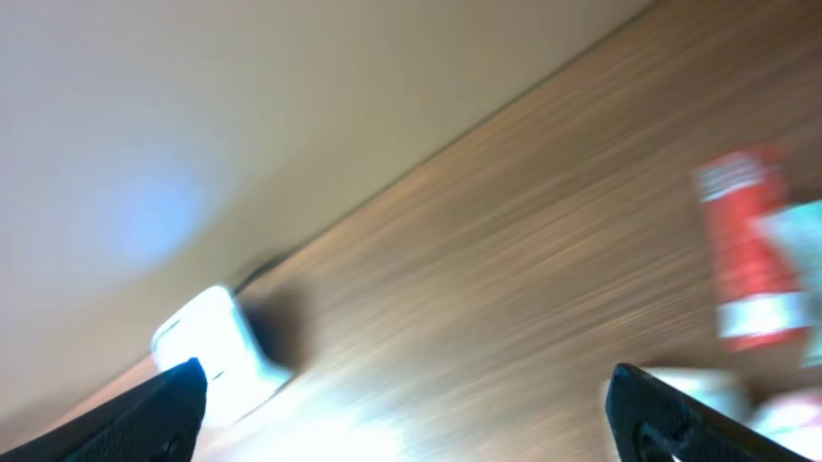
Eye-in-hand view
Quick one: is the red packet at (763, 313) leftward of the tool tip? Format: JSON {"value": false}
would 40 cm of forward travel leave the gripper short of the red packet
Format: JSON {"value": false}
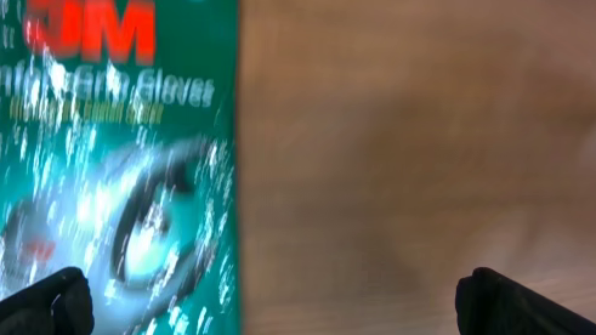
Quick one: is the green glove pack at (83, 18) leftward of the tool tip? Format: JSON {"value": true}
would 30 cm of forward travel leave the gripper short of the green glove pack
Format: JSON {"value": false}
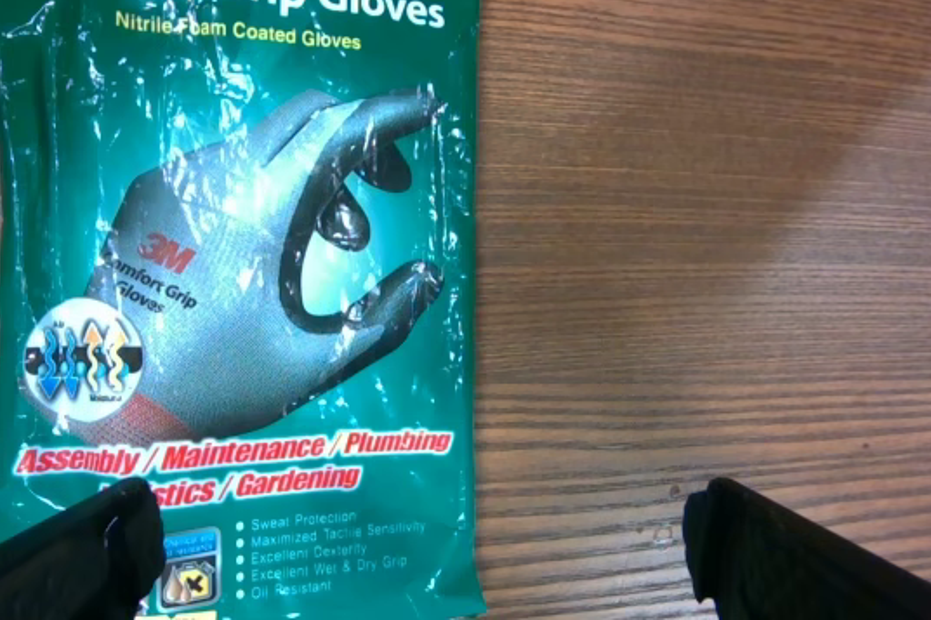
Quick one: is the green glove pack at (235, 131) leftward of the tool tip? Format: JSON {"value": true}
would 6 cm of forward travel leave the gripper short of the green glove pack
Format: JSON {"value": true}
